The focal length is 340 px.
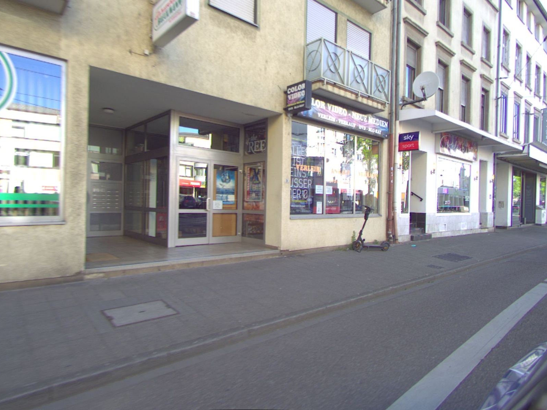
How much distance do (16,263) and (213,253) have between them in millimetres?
3365

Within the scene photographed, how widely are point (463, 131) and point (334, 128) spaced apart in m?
8.64

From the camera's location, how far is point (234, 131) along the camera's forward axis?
986 cm

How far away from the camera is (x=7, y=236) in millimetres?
4312

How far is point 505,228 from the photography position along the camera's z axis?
64.7ft

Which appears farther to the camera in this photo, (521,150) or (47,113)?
(521,150)

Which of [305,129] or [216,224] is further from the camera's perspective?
[305,129]

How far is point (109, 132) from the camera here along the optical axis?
927cm

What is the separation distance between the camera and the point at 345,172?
957 cm

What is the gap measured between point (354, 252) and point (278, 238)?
2.24 metres

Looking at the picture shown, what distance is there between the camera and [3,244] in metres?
4.28

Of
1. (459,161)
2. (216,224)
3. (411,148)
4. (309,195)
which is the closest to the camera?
(216,224)

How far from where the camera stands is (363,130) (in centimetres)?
975

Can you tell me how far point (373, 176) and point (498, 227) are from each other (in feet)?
44.3

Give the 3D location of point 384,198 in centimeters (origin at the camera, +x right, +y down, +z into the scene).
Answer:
(343, -20, 1085)

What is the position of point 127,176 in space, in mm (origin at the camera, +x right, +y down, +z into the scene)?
(-4273, -808, 9601)

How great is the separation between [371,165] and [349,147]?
1.26 meters

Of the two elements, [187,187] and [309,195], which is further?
[187,187]

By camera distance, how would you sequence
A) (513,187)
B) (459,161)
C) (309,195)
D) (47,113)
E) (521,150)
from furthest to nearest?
(513,187), (521,150), (459,161), (309,195), (47,113)

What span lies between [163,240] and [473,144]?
45.6 feet

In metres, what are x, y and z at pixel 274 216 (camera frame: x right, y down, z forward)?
(0.01, 0.26, 8.02)

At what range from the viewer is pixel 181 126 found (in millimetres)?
9148

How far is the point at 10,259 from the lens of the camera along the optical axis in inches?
171
